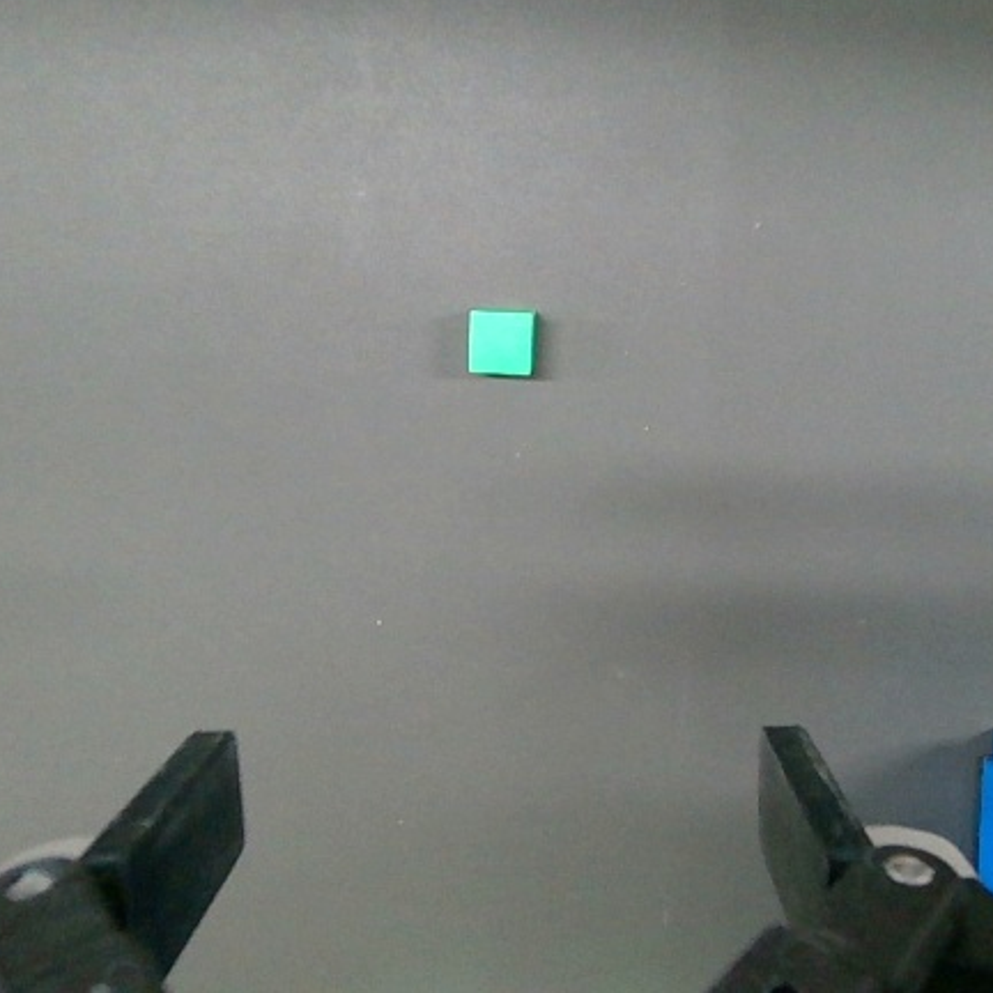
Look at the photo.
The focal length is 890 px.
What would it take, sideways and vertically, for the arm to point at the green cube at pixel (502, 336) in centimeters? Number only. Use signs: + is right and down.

[-2.2, -9.7]

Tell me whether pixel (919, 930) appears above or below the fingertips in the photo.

below

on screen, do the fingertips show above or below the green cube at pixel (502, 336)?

below

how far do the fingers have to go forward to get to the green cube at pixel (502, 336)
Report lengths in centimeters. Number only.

35.2

